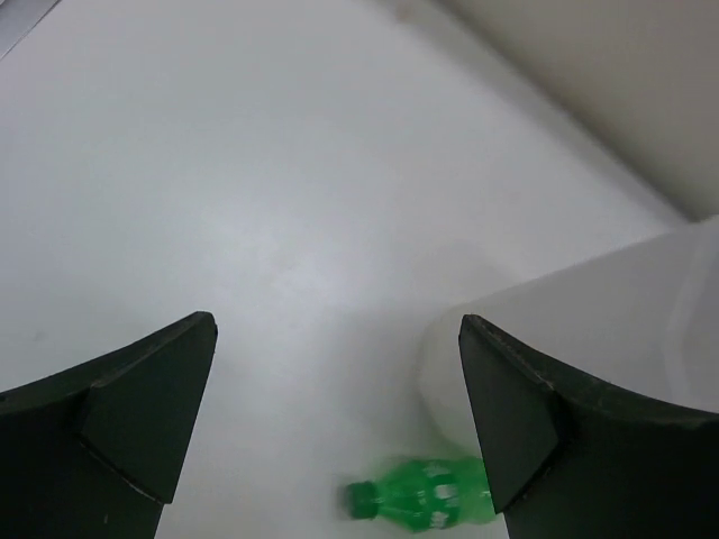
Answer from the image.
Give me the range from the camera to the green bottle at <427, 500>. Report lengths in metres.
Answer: Looks like 0.390 m.
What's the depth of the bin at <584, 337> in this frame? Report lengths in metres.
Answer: Depth: 0.251 m.
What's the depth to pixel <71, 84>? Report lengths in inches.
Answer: Approximately 15.3 in.
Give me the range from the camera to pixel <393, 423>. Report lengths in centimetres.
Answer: About 45.2 cm from the camera.
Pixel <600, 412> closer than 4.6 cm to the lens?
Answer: Nope
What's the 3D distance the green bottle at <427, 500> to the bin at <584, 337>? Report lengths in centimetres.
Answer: About 22.5 cm apart.
